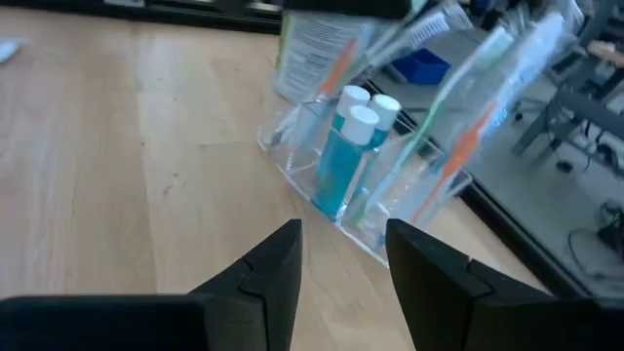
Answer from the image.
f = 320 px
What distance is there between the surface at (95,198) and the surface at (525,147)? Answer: 285.9 cm or so.
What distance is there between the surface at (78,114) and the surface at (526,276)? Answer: 44.0 cm or so.
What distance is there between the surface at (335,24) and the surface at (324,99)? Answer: 11.7 cm or so.
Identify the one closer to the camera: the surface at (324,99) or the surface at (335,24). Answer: Going with the surface at (324,99).
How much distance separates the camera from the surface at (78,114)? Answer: 29.6 cm from the camera.
